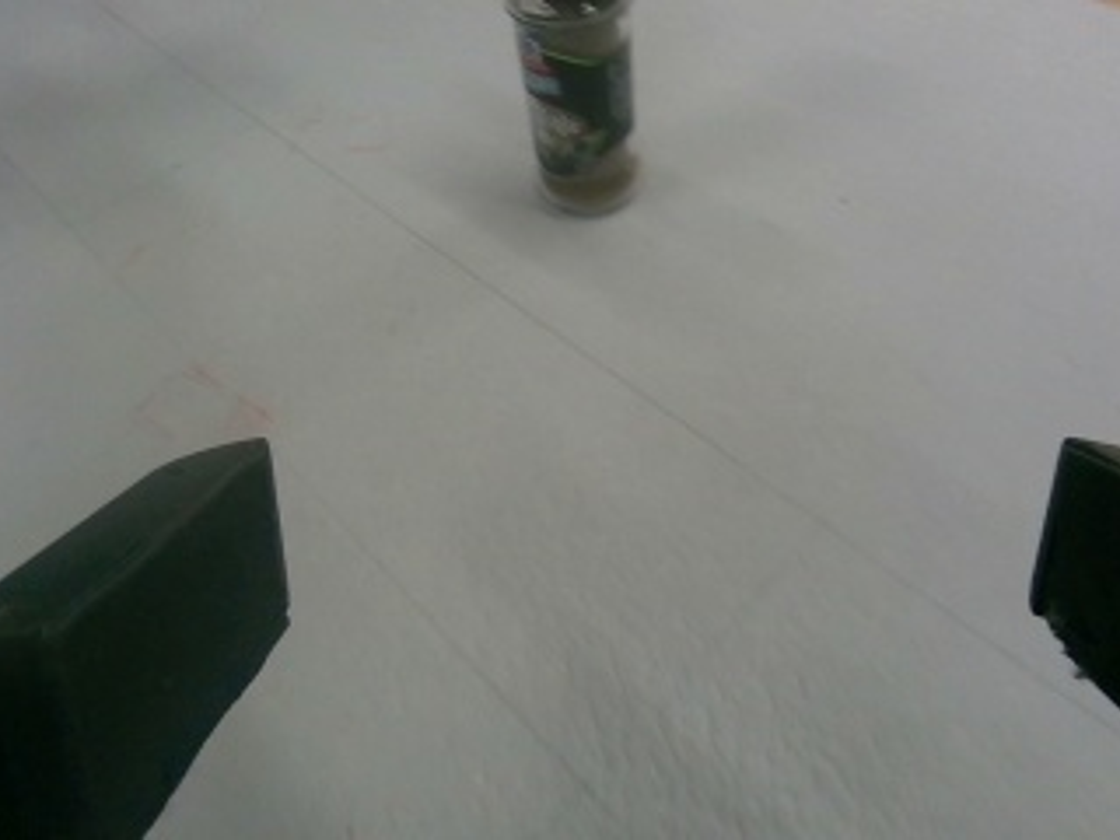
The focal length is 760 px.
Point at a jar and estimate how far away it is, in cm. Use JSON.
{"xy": [568, 61], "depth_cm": 23.7}
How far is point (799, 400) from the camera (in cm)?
23.2
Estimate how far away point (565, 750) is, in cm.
18.1
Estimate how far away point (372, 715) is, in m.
0.190
